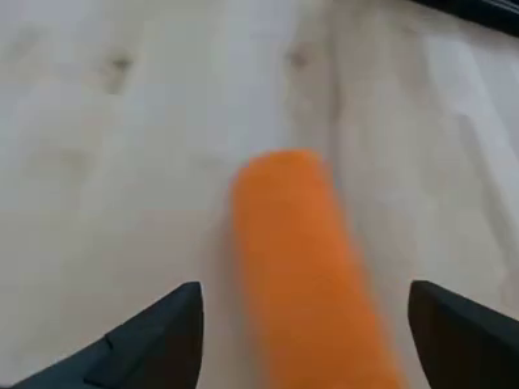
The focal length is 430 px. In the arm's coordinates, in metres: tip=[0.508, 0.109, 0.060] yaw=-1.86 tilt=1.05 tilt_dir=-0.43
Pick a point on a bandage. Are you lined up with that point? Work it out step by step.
Bandage: at (312, 295)
Spot straight below the gripper: (272, 358)
Offset right in the picture ≈ 0.011 m
Offset up in the picture ≈ 0.019 m
Picture right, in the arm's axes = (cos(yaw), sin(yaw)) = (cos(-1.86), sin(-1.86)) = (-0.285, -0.958)
Picture up, in the arm's axes = (-sin(yaw), cos(yaw)) = (0.958, -0.285)
Move = offset right × picture right + offset up × picture up = 0.011 × (-0.285, -0.958) + 0.019 × (0.958, -0.285) = (0.015, -0.016) m
New position = tip + move = (0.508, 0.109) + (0.015, -0.016) = (0.523, 0.093) m
Distance to move = √(0.015² + (-0.016)²) = 0.022 m
Lined up (within 0.02 m)? 0.022 ≥ 0.02, so no
